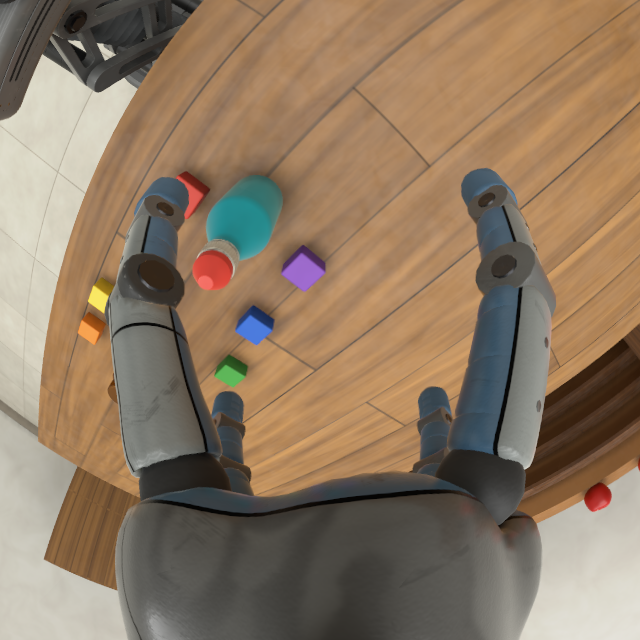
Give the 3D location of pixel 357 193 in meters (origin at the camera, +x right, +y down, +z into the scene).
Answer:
(0.048, -0.163, 0.394)

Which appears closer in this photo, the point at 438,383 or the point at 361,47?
the point at 361,47

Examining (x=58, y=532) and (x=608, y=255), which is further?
(x=58, y=532)

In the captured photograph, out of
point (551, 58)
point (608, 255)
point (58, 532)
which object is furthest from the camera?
point (58, 532)

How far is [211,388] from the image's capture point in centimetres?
63.1

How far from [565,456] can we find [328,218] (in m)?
1.841

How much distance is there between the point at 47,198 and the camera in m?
1.140

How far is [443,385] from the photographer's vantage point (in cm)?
61.9

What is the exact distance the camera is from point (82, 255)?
0.441m

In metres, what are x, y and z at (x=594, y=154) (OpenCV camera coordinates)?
(0.419, -0.253, 0.321)

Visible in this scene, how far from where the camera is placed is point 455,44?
0.867ft

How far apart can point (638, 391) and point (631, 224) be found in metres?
1.466

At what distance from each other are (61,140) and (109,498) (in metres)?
2.626

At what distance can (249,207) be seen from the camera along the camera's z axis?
29.0 centimetres

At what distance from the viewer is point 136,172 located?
36.6 centimetres

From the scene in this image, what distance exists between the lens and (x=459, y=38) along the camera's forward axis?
0.258 metres

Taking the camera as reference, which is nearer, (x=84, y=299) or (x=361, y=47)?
(x=361, y=47)

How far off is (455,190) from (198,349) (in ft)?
1.635

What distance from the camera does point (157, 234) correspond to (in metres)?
0.070

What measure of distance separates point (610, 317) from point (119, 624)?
4.442 meters

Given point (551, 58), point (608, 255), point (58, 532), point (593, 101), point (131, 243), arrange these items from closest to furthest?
point (131, 243), point (551, 58), point (593, 101), point (608, 255), point (58, 532)

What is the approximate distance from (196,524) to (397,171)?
419mm

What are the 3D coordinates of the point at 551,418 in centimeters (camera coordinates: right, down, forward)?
(134.1, 57.1, 148.0)
